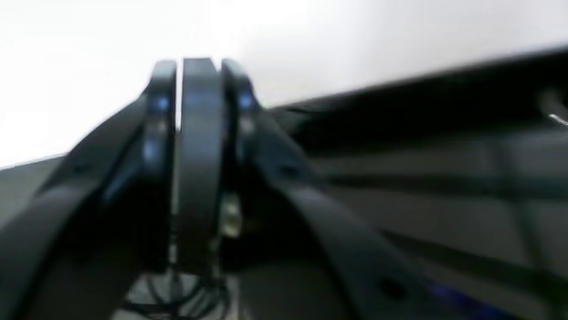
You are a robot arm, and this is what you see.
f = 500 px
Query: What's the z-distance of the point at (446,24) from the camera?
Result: roughly 0.163 m
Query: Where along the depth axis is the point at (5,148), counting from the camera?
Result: roughly 0.145 m
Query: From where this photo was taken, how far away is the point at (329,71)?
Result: roughly 0.158 m
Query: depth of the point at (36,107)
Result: roughly 0.146 m
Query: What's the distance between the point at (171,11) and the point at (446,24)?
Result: roughly 0.086 m
